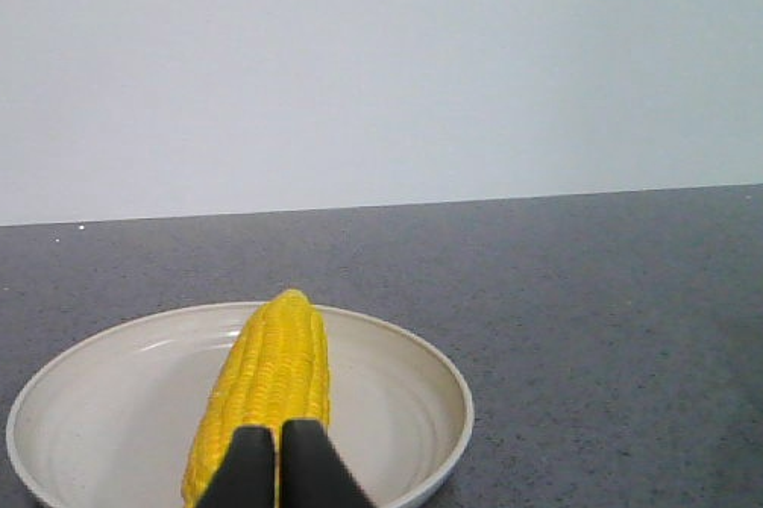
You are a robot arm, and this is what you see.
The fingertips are 0.117 m off the work surface.
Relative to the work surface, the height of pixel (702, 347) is 0.000 m.
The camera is 0.189 m above the work surface.
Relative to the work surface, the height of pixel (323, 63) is 0.123 m.
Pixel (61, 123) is 0.079 m above the work surface.
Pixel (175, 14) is 0.166 m above the work surface.
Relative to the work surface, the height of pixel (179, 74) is 0.117 m.
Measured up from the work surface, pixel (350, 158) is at 0.039 m.
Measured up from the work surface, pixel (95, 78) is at 0.116 m.
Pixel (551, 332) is 0.000 m above the work surface.
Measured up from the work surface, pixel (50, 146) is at 0.060 m.
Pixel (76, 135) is 0.069 m above the work surface.
